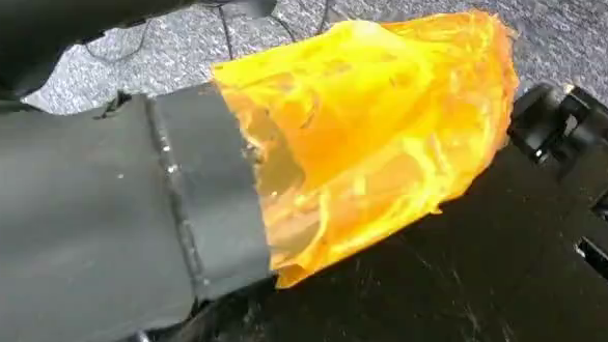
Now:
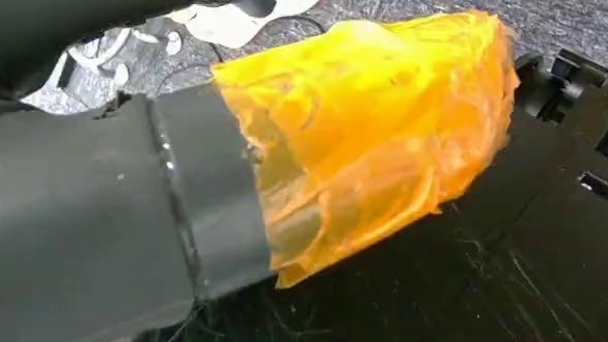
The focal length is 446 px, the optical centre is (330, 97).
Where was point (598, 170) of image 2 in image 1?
[593, 236]
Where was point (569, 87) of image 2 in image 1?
[576, 128]
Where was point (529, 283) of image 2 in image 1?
out of view
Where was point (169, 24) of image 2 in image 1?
out of view
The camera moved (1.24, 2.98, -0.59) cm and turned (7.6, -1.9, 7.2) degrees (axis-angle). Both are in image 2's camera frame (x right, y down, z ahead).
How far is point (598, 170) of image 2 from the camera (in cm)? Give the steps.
In image 1: (593, 236)
Lens distortion: small
Without the rotation = (593, 236) rotated by (-7.6, 1.9, -7.2) degrees = (647, 269)
Parallax in y = 269 - 170 = 99 px
Pixels from centre = 269 - 97 = 172 px
Depth = (focal length * move down - pixels from centre * move ahead) / parallax = (446 * 2.98 - 172 * (-0.59)) / 99 = (1329.08 - (-101.48)) / 99 = 1430.56 / 99 = 14.5 cm
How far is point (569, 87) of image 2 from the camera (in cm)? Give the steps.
In image 1: (576, 128)
Lens distortion: small
Without the rotation = (576, 128) rotated by (-7.6, 1.9, -7.2) degrees = (605, 156)
Parallax in y = 156 - 87 = 69 px
Pixels from centre = 156 - 97 = 59 px
Depth = (focal length * move down - pixels from centre * move ahead) / parallax = (446 * 2.98 - 59 * (-0.59)) / 69 = (1329.08 - (-34.81)) / 69 = 1363.89 / 69 = 19.8 cm
